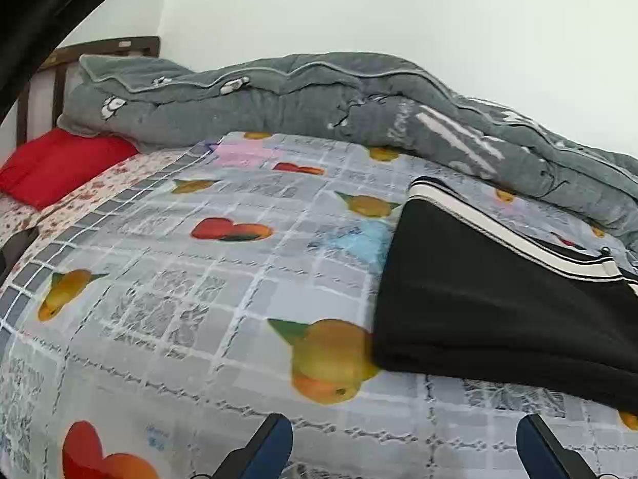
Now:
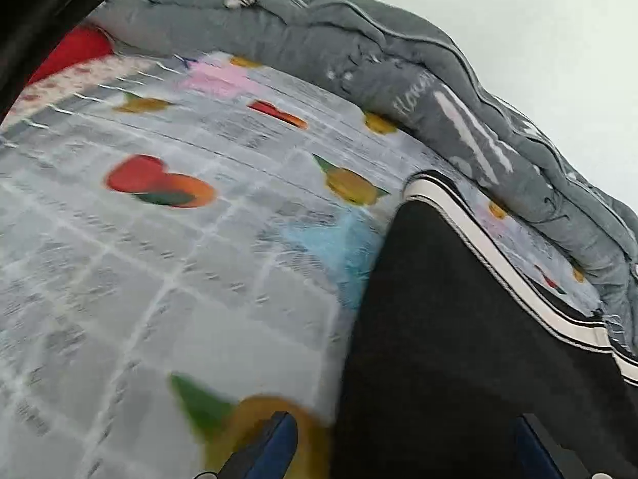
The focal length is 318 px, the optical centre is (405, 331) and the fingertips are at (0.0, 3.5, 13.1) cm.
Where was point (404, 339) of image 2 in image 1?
[419, 289]
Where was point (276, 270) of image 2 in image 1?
[325, 260]
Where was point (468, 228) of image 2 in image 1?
[460, 209]
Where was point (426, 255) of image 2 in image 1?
[426, 234]
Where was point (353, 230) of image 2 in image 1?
[375, 233]
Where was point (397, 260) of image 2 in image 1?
[404, 242]
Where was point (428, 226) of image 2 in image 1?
[424, 215]
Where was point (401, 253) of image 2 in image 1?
[407, 237]
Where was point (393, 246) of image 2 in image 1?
[400, 234]
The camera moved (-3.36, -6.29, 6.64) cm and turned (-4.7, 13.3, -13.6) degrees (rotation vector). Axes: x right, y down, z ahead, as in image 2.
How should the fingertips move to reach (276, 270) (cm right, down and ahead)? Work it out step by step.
Match in image 1: (325, 260)
Lens distortion: small
With the camera's turn undone = (325, 260) rotated by (4.7, -13.3, 13.6) degrees = (263, 196)
Disparity in y = 196 − 270 = -74 px
Pixels from centre = 196 − 331 = -135 px
Depth = (focal length × move down − pixels from centre × move ahead) / disparity = (318 × (-6.29) − (-135) × 6.64) / (-74) = (-2000.22 − (-896.4)) / (-74) = -1103.82 / (-74) = 14.9 cm
Right of the camera ≈ -6.5 cm
Down from the camera ≈ -3.1 cm
From the fingertips = (right, down, depth) − fingertips = (-6.5, -3.1, 14.9) − (0.0, 3.5, 13.1) = (-6.5, -6.6, 1.8) cm
Between the fingers? no
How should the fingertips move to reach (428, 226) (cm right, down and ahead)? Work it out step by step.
Match in image 1: (424, 215)
Lens distortion: small
With the camera's turn undone = (424, 215) rotated by (4.7, -13.3, 13.6) degrees = (381, 183)
Disparity in x = 381 − 428 = -47 px
Pixels from centre = 381 − 405 = -24 px
Depth = (focal length × move right − pixels from centre × move ahead) / disparity = (318 × (-3.36) − (-24) × 6.64) / (-47) = (-1068.48 − (-159.36)) / (-47) = -909.12 / (-47) = 19.3 cm
Right of the camera ≈ 1.4 cm
Down from the camera ≈ -6.7 cm
From the fingertips = (right, down, depth) − fingertips = (1.4, -6.7, 19.3) − (0.0, 3.5, 13.1) = (1.4, -10.2, 6.2) cm
Between the fingers? no
